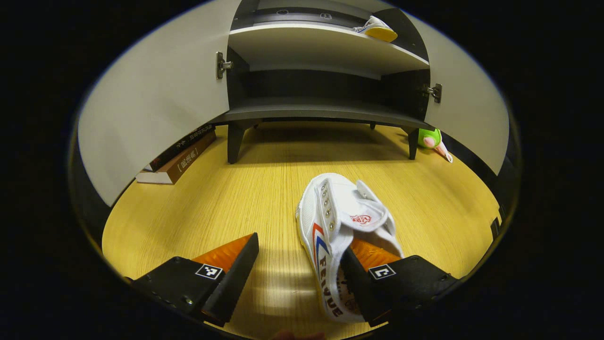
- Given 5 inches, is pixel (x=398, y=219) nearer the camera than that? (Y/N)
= N
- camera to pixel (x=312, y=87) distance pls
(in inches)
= 17.5
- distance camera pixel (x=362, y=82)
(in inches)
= 16.8
